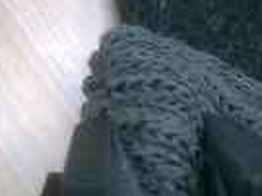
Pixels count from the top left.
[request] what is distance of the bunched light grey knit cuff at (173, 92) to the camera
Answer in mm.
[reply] Looks like 96 mm.
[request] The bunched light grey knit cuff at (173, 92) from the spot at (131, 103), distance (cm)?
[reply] About 1.0 cm apart.
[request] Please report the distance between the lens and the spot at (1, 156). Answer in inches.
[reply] 5.1 in.
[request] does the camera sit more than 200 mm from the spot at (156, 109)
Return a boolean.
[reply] False
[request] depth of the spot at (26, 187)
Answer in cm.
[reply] Approximately 12.6 cm.
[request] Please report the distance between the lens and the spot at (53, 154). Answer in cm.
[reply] Around 13.0 cm.
